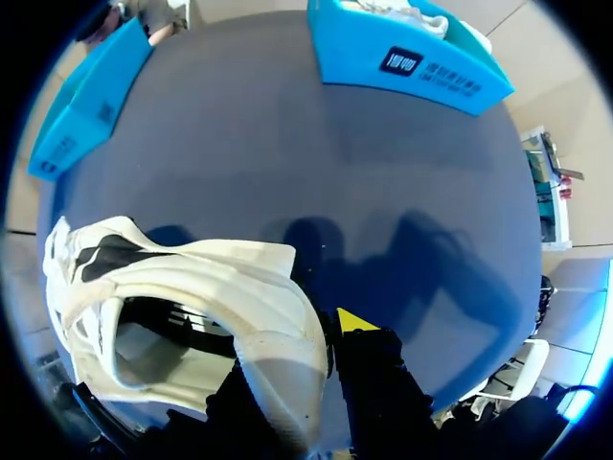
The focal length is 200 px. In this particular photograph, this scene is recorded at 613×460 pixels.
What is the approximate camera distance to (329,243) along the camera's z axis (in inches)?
9.27

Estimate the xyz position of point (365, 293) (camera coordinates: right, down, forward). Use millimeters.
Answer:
(56, 72, 239)

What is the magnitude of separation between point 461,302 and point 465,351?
4.68 inches

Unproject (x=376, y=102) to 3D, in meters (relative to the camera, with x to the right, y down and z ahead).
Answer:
(0.089, -0.209, 0.257)

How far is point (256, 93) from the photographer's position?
0.754 feet

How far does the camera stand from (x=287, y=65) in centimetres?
23.9

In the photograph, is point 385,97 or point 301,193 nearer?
point 301,193

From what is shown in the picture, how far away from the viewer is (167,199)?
206 mm

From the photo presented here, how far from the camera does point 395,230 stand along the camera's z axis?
249mm

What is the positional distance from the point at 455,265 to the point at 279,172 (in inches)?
11.46

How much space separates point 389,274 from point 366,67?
294mm

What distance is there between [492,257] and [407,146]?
268mm

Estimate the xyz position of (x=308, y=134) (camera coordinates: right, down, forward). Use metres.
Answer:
(-0.015, -0.131, 0.238)

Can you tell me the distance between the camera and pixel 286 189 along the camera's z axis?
23.1cm

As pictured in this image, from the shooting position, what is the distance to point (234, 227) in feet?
0.720

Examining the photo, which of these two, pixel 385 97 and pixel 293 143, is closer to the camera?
pixel 293 143

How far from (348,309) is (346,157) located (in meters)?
0.190

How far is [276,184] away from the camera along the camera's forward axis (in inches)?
9.02

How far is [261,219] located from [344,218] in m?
0.098

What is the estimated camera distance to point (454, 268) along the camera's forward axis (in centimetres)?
26.3

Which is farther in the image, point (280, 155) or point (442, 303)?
point (442, 303)
